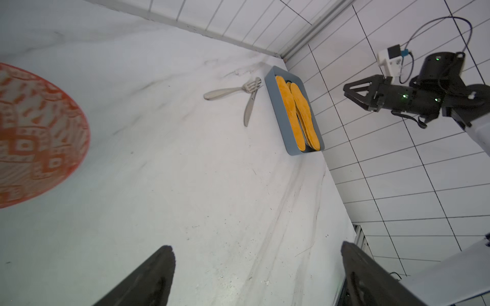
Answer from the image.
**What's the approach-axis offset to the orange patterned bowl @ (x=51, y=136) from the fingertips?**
approx. 102 millimeters

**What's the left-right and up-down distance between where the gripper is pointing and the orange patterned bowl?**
left 206 millimeters, up 23 millimeters

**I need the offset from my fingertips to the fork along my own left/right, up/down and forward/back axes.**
left 5 millimeters, up 29 millimeters, forward 435 millimeters

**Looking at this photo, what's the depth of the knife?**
approx. 443 millimeters

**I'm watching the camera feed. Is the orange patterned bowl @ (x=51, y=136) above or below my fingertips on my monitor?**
above

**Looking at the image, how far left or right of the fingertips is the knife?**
left 9 millimeters

